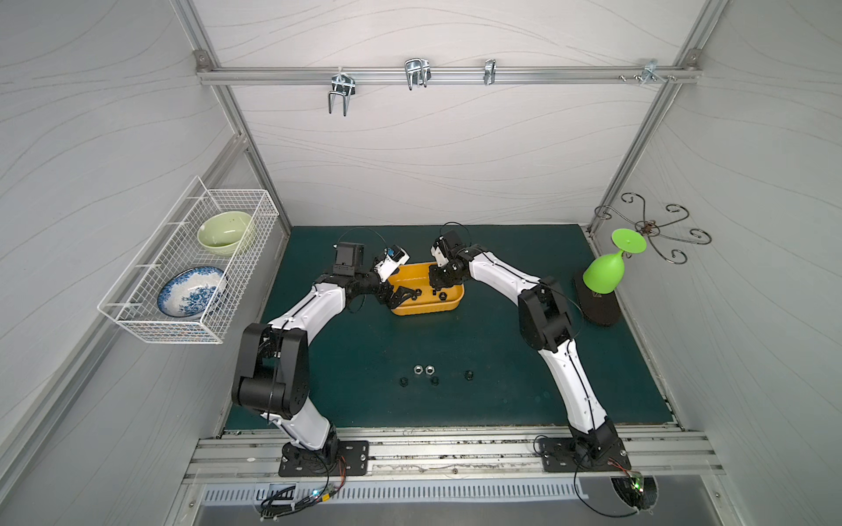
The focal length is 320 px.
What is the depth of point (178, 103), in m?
0.725
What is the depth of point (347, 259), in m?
0.730
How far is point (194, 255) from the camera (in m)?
0.729
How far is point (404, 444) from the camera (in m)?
0.780
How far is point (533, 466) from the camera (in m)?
0.747
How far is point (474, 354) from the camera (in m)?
0.920
